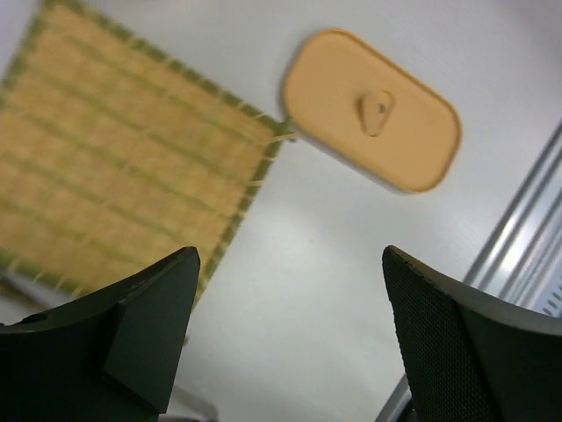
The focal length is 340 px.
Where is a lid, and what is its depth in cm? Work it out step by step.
Location: (348, 96)
Endpoints: (295, 61), (451, 163)
Span in the image = √((451 − 295)² + (163 − 61)²) = 186 px
Physical span ≈ 18.9 cm
Depth = focal length × physical span / span in the image = 340 × 18.9 / 186 = 34.5 cm
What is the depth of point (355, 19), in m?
0.326
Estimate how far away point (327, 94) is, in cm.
31.9
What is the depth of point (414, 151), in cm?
34.4
